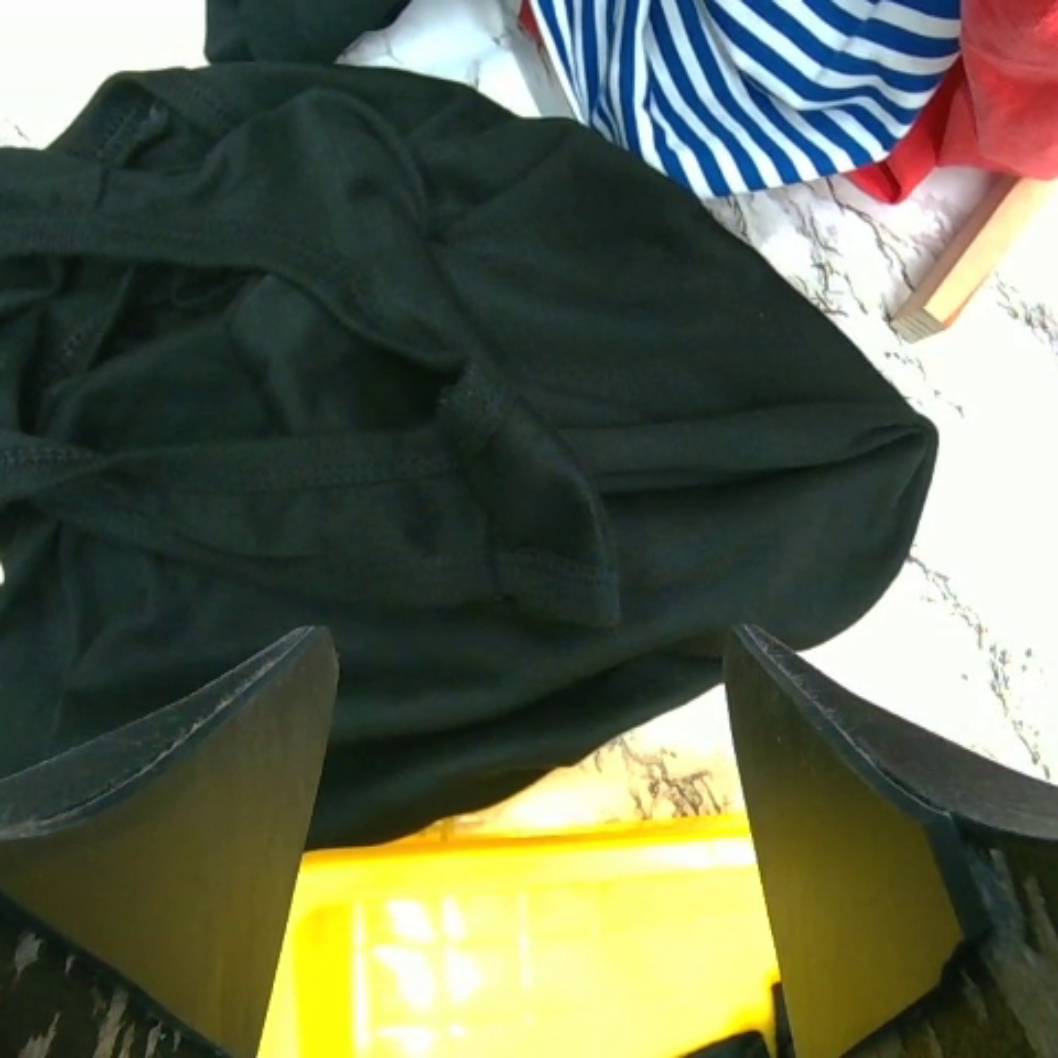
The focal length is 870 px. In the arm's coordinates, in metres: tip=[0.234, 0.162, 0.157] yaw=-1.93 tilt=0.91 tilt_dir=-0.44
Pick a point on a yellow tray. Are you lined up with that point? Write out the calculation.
Yellow tray: pixel (616, 942)
Going straight down, the gripper lands at: (500, 615)
Error right in the picture: about 0.041 m
Error up in the picture: about -0.114 m
Picture right, in the arm's axes = (cos(yaw), sin(yaw)) = (cos(-1.93), sin(-1.93)) = (-0.352, -0.936)
Picture up, in the arm's axes = (-sin(yaw), cos(yaw)) = (0.936, -0.352)
Move = error right * picture right + error up * picture up = 0.041 * (-0.352, -0.936) + (-0.114) * (0.936, -0.352) = (-0.121, 0.002) m
New position = tip + move = (0.234, 0.162) + (-0.121, 0.002) = (0.113, 0.164) m
Distance to move = sqrt((-0.121)^2 + 0.002^2) = 0.121 m
Lined up (within 0.02 m)? 0.121 >= 0.02, so no
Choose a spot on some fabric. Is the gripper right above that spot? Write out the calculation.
Fabric: pixel (362, 353)
Going straight down, the gripper lands at: (500, 615)
Error right in the picture: about -0.037 m
Error up in the picture: about 0.070 m
Picture right, in the arm's axes = (cos(yaw), sin(yaw)) = (cos(-1.93), sin(-1.93)) = (-0.352, -0.936)
Picture up, in the arm's axes = (-sin(yaw), cos(yaw)) = (0.936, -0.352)
Move = error right * picture right + error up * picture up = -0.037 * (-0.352, -0.936) + 0.070 * (0.936, -0.352) = (0.079, 0.010) m
New position = tip + move = (0.234, 0.162) + (0.079, 0.010) = (0.313, 0.172) m
Distance to move = sqrt(0.079^2 + 0.010^2) = 0.080 m
Lined up (within 0.02 m)? 0.080 >= 0.02, so no
